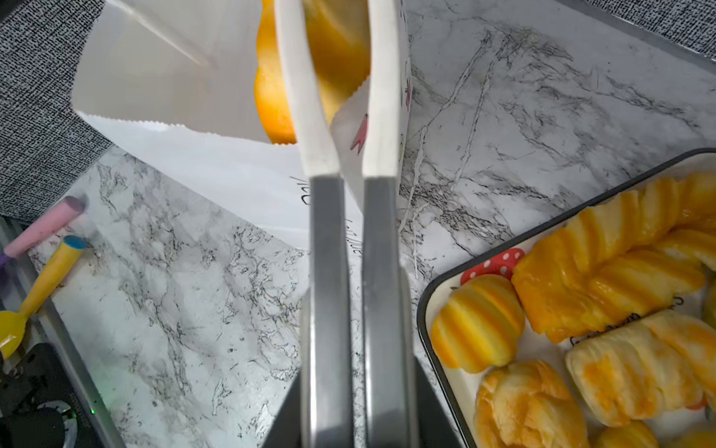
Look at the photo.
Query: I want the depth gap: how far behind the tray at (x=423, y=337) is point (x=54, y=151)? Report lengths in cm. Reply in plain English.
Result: Depth difference is 17.2 cm.
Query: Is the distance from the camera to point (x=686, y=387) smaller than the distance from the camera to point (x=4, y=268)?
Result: Yes
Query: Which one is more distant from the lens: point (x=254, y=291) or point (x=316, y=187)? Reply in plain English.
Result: Point (x=254, y=291) is the more distant one.
